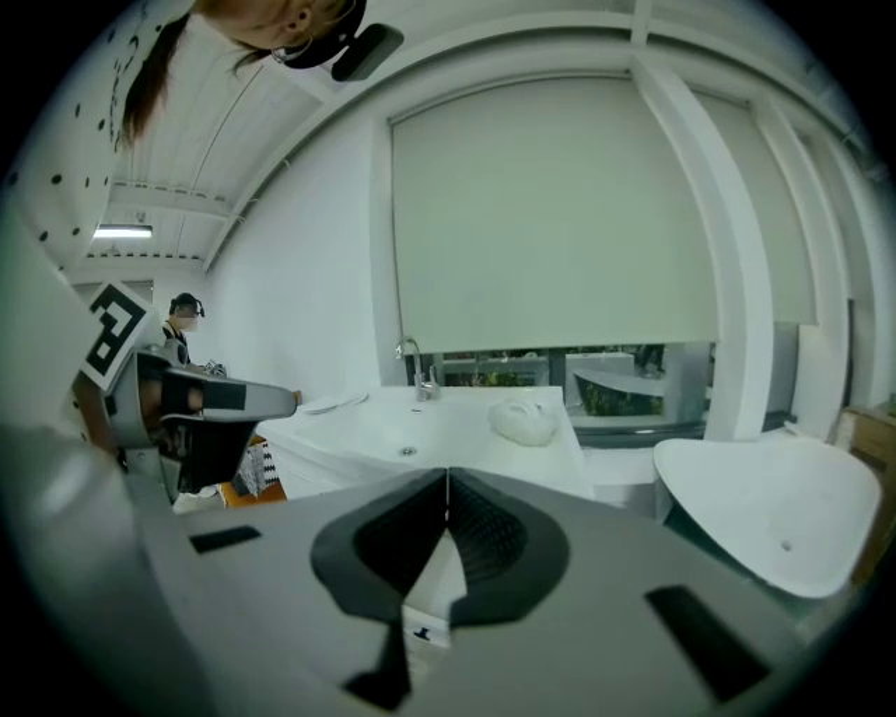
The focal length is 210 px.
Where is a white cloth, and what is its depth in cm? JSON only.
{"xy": [527, 418], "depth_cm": 46.4}
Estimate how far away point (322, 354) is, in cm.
108.7
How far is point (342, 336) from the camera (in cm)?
100.8
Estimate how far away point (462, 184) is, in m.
0.861
